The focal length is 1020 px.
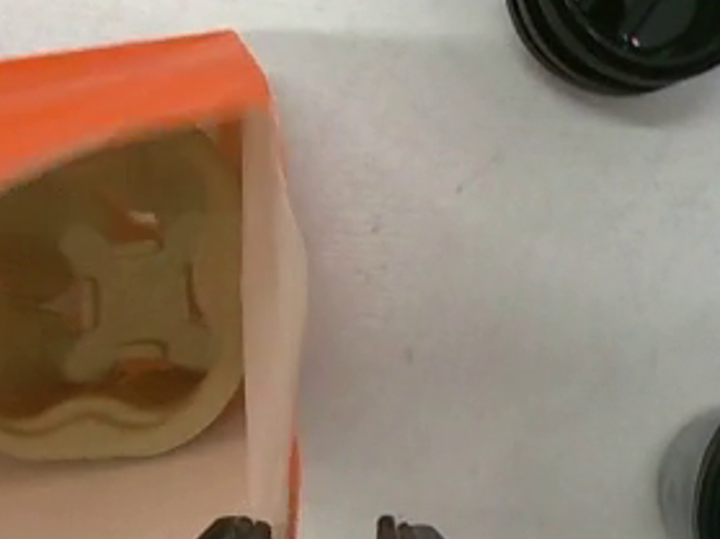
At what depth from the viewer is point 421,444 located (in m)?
0.39

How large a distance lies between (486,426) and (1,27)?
9.83 inches

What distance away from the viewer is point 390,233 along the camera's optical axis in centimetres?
40.3

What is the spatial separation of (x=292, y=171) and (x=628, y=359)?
5.93 inches

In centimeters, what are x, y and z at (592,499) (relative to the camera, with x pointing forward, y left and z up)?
(39.3, -9.0, -9.0)

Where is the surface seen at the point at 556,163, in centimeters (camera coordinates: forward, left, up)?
(40.6, -7.6, 4.1)

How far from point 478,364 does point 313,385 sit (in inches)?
2.56

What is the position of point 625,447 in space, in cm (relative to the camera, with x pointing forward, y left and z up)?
(39.5, -10.3, -7.0)

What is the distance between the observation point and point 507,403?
1.300 ft

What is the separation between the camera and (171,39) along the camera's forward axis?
40.8 centimetres

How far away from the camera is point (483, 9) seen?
41.2cm

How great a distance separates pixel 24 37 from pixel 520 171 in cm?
20.4

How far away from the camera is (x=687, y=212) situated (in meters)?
0.40

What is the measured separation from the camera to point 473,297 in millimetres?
400

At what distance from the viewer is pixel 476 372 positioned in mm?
397

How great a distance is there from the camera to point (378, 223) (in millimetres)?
403

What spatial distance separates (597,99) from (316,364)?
0.15 metres

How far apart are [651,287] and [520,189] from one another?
64 millimetres
